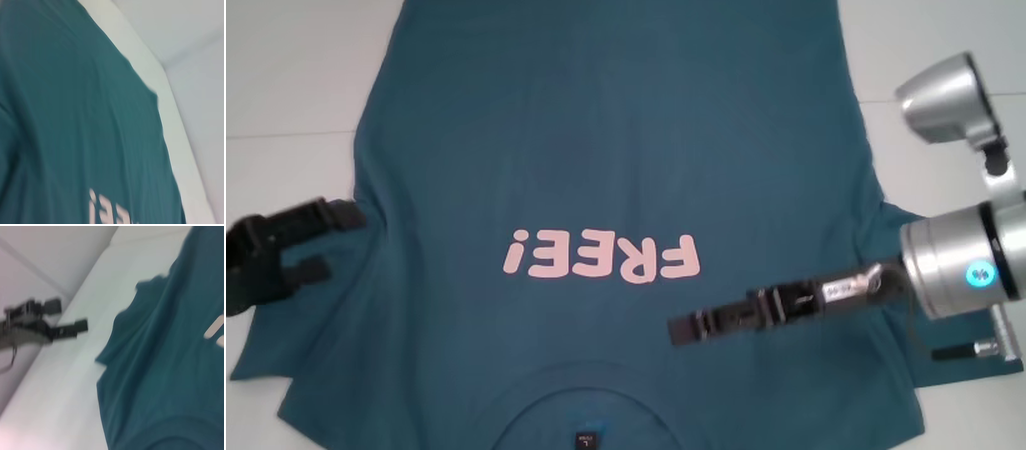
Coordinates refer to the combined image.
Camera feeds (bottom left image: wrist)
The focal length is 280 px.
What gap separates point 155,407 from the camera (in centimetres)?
37.0

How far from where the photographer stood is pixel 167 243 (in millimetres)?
568

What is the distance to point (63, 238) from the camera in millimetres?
784

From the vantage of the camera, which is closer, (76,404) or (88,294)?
(76,404)

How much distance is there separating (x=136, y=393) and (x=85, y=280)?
48.0 cm

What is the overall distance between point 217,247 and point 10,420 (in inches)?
23.54

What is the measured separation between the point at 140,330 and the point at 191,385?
15.4cm

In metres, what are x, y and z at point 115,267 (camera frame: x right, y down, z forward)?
(0.009, -0.173, 0.697)

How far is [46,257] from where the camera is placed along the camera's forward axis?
77.7cm

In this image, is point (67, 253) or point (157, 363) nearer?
point (157, 363)

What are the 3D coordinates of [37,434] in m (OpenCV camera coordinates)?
(-0.146, 0.191, 0.570)

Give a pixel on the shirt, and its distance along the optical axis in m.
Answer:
[186, 389], 0.346 m

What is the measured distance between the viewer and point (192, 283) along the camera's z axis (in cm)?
44.1

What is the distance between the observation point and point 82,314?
2.313 feet

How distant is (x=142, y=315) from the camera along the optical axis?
0.491 m

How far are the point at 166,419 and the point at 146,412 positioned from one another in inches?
1.51

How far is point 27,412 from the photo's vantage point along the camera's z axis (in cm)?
65.4

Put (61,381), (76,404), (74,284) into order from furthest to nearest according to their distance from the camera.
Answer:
(74,284)
(61,381)
(76,404)
